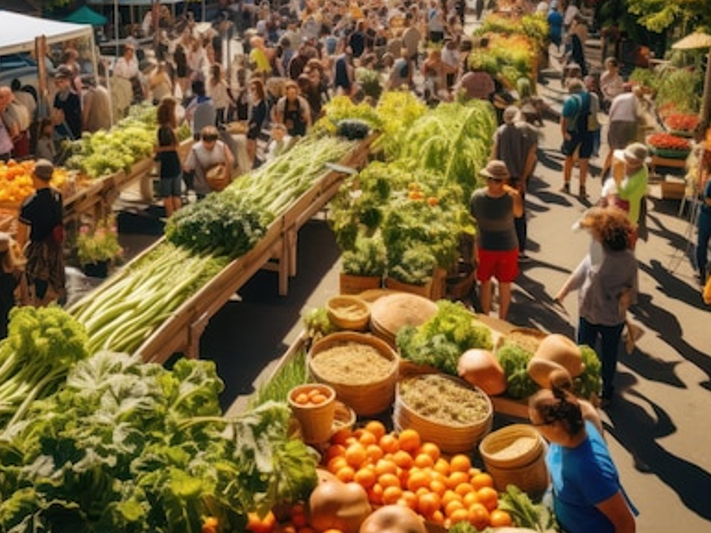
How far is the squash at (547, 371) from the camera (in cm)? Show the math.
Edge pixels: (527, 369), (572, 380)
Real size: about 32.4 cm
Apparent size = sqrt((572 - 527)^2 + (380 - 369)^2) = 46 px
Focal length: about 790 px
Distance from the camera = focal length * real size / apparent size = 790 * 32.4 / 46 = 556.4 cm
